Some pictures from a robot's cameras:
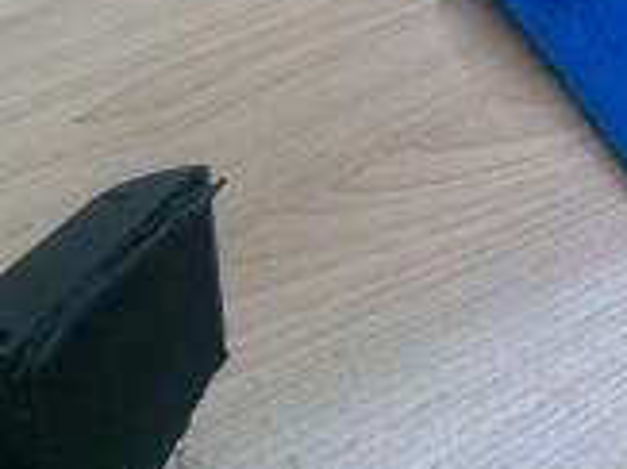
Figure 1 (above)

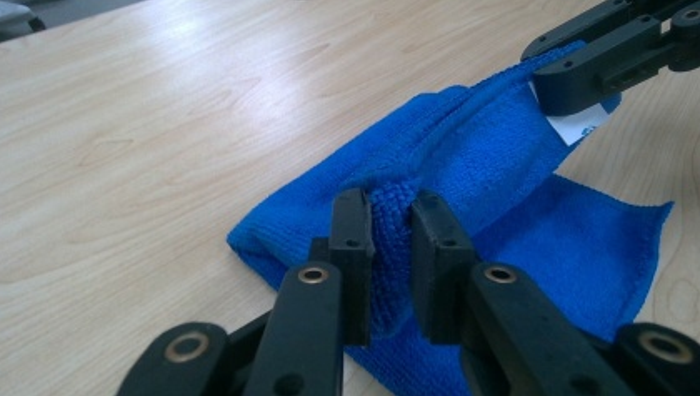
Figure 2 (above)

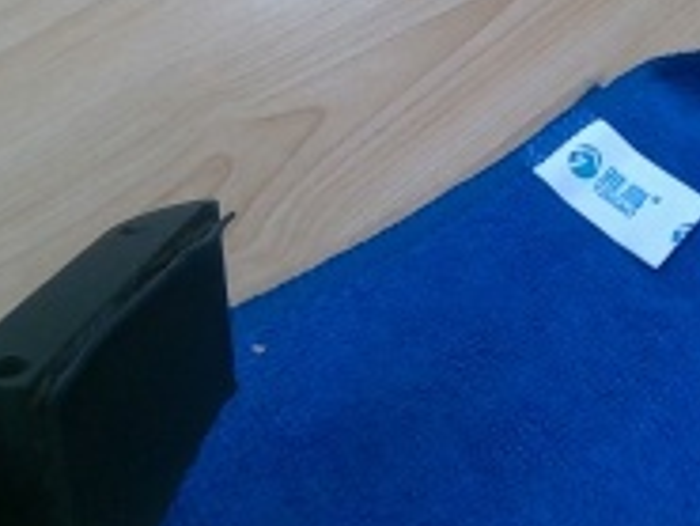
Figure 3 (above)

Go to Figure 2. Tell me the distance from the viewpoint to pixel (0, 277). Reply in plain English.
Along the camera's viewing axis, pixel (0, 277) is 0.163 m out.
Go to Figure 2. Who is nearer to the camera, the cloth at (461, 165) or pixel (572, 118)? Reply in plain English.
From the camera's viewpoint, the closer of the cloth at (461, 165) and pixel (572, 118) is the cloth at (461, 165).
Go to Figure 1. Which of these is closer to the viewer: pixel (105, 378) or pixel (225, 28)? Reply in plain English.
Of pixel (105, 378) and pixel (225, 28), the one in front from the camera's view is pixel (105, 378).
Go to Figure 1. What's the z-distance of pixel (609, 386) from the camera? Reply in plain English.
Judging by eye, pixel (609, 386) is 0.180 m from the camera.
